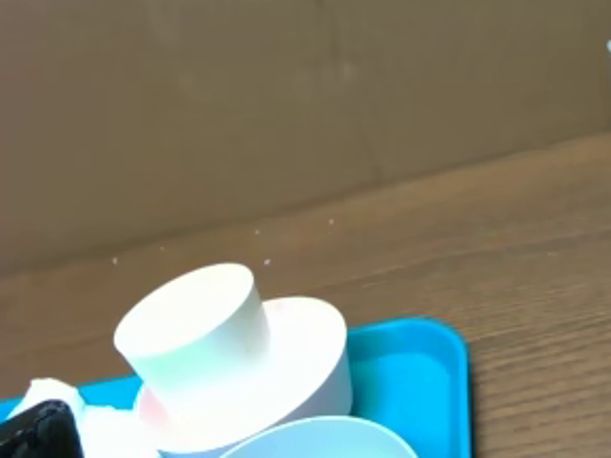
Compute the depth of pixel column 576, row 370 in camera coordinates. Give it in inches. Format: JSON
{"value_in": 13.8}

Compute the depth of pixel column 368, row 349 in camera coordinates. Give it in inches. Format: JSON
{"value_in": 16.6}

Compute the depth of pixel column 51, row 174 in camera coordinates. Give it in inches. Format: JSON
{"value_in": 28.4}

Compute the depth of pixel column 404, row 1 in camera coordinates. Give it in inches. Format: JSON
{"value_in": 22.0}

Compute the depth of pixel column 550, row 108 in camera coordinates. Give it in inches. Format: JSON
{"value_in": 22.7}

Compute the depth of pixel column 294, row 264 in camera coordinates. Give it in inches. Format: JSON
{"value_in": 22.8}

